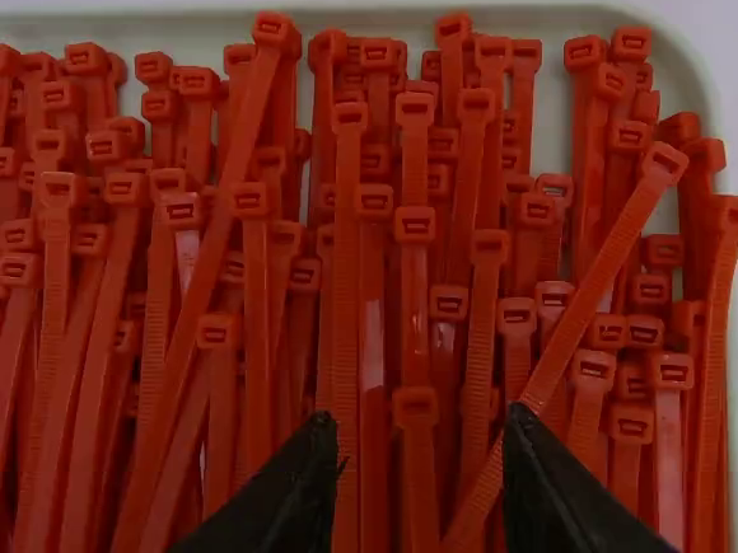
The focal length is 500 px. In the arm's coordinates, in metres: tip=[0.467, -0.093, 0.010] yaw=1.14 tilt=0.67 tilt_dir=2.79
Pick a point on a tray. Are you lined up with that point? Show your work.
Tray: at (611, 20)
Going straight down, the gripper lands at: (424, 424)
Error right in the picture ≈ 0.051 m
Error up in the picture ≈ 0.102 m
Picture right, in the arm's axes = (cos(yaw), sin(yaw)) = (cos(1.14), sin(1.14)) = (0.418, 0.909)
Picture up, in the arm's axes = (-sin(yaw), cos(yaw)) = (-0.909, 0.418)
Move = error right · picture right + error up · picture up = 0.051 · (0.418, 0.909) + 0.102 · (-0.909, 0.418) = (-0.071, 0.089) m
Goal = tip + move = (0.467, -0.093) + (-0.071, 0.089) = (0.396, -0.004) m
Distance to move = √((-0.071)² + 0.089²) = 0.114 m
Lined up (within 0.02 m)? 0.114 ≥ 0.02, so no
